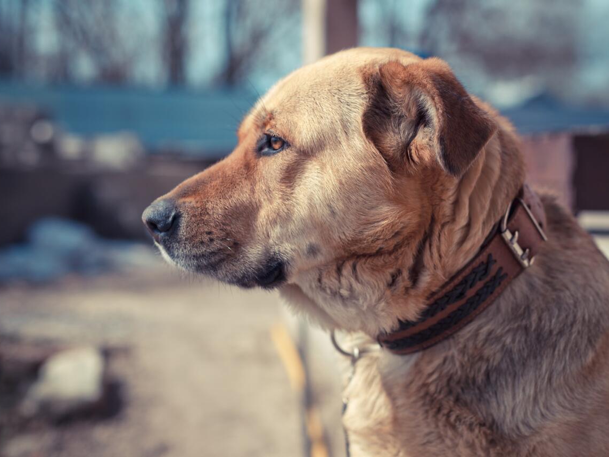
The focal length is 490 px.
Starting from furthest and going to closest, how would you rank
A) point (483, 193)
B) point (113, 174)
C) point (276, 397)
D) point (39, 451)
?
1. point (113, 174)
2. point (276, 397)
3. point (39, 451)
4. point (483, 193)

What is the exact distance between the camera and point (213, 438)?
11.2 feet

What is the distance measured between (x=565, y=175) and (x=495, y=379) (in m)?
1.93

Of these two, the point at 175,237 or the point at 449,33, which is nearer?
the point at 175,237

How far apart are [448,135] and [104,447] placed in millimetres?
3101

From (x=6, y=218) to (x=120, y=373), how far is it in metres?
5.70

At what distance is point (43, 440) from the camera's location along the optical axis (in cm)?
328

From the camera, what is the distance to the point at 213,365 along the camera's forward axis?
452 centimetres

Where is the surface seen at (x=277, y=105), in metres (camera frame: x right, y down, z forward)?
(-0.11, -0.47, 1.88)

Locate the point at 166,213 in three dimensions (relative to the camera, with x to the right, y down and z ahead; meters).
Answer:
(-0.50, -0.05, 1.75)

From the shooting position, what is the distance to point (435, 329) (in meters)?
1.61

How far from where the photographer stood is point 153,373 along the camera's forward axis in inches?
169

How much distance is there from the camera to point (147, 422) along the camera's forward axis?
11.7 feet

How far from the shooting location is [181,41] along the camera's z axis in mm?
23081

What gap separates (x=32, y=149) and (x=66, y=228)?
2580mm

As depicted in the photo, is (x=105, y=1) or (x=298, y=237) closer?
(x=298, y=237)

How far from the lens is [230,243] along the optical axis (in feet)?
5.84

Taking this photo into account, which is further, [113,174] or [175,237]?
[113,174]

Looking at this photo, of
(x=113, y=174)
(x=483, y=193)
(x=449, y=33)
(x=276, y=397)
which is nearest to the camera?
(x=483, y=193)

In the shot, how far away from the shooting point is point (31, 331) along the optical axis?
194 inches

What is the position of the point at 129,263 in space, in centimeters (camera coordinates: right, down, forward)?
(-303, 61, 842)

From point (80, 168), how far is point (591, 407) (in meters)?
10.9

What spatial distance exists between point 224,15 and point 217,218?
24.1 m
